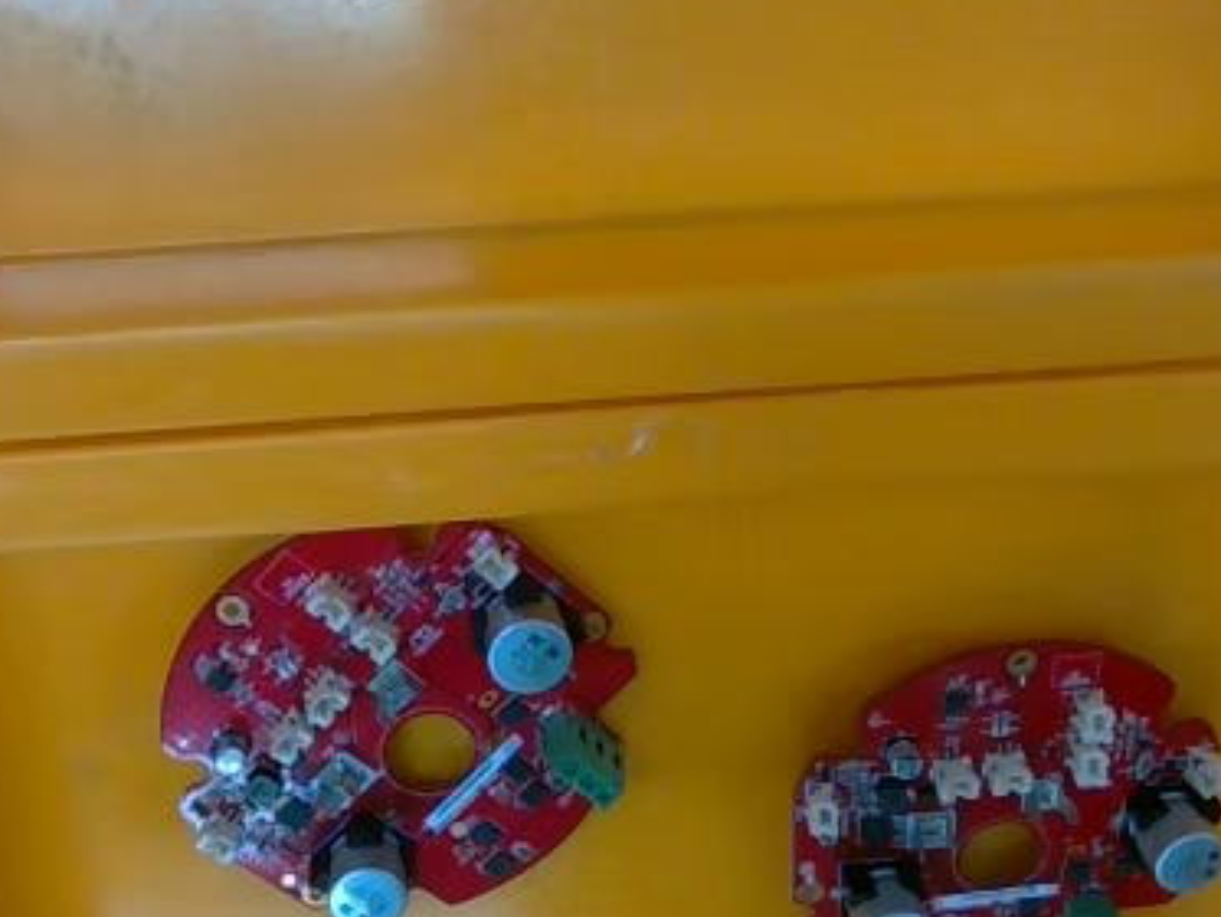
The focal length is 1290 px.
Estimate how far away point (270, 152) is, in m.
0.230
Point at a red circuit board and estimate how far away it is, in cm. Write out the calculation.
Pixel: (256, 663)
Edge pixels: (161, 720), (596, 710)
Size in pixels = √((596 - 161)² + (720 - 710)²) = 435 px
Actual size ≈ 8.7 cm
Distance = focal length · actual size / size in pixels = 1290 · 8.7 / 435 = 25.8 cm
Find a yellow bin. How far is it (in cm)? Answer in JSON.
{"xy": [820, 149], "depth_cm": 23.5}
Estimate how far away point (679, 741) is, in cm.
27.5
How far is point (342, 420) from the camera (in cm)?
18.5
